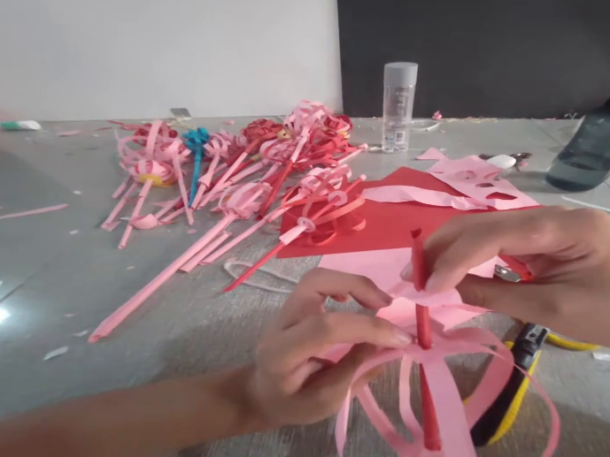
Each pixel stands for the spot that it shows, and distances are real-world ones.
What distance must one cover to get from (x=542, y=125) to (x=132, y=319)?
0.936 meters

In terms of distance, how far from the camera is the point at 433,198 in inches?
16.77

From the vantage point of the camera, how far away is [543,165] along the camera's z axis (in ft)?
1.505

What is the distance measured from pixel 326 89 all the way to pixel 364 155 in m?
0.300

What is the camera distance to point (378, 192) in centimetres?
46.6

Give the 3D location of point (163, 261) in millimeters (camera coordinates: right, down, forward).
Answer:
(-187, 61, 432)

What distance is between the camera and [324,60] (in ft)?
2.341

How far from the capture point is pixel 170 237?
0.473 metres

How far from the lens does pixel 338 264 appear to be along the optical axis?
14.16 inches

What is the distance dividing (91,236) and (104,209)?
0.271 ft

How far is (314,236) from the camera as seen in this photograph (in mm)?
403

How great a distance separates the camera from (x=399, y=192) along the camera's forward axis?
454 mm

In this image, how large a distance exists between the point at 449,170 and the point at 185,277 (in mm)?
490

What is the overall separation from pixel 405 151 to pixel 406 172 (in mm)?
106

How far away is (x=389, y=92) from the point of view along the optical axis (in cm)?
49.5

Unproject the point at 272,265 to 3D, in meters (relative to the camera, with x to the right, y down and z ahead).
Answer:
(-0.039, 0.064, 0.379)

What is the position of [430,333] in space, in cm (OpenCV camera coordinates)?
(6.7, 7.5, 13.8)

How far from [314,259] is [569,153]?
44.9 cm
